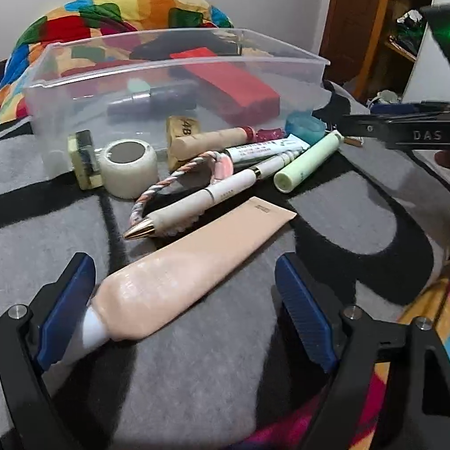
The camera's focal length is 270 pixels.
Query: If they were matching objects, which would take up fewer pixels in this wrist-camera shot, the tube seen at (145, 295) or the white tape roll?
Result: The white tape roll
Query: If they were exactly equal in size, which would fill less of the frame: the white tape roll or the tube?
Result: The white tape roll
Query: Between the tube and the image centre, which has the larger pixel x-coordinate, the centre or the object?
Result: The centre
